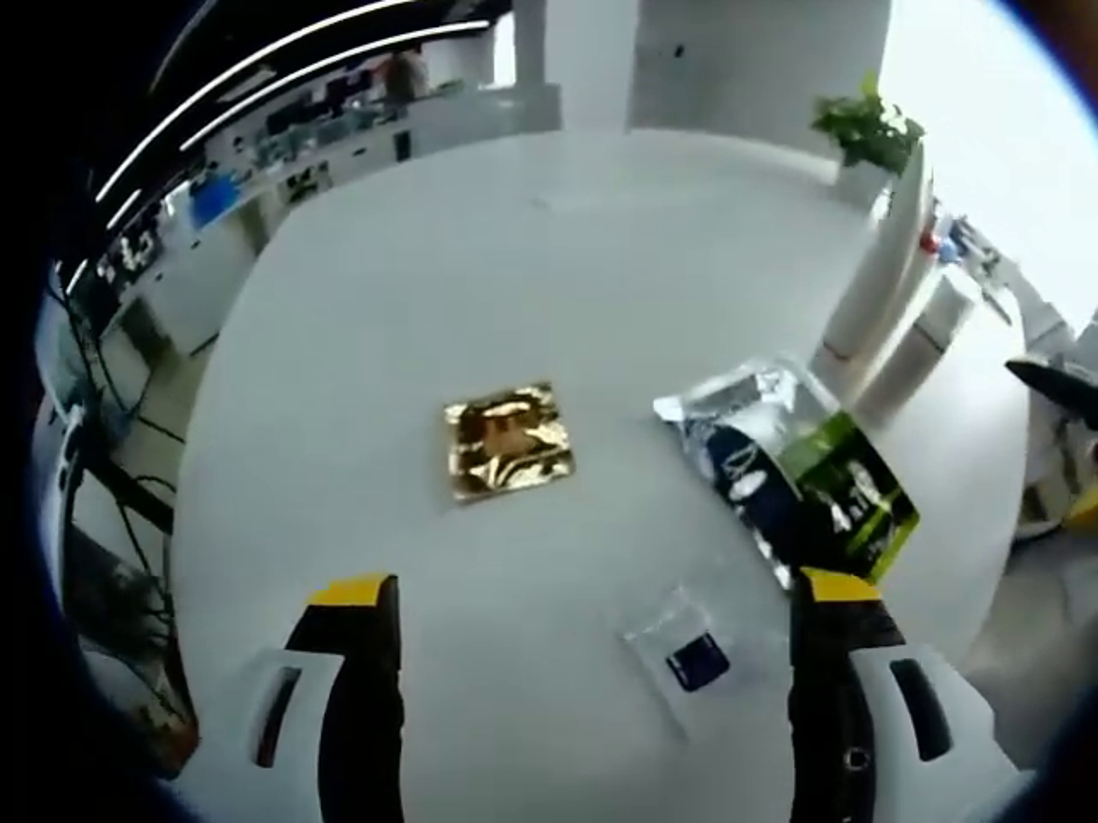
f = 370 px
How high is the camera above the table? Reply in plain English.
It's 16.2 cm up.
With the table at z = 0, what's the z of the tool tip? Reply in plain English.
I'd estimate 3.1 cm.
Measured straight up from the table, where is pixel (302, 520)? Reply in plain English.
It's 0.0 cm up.
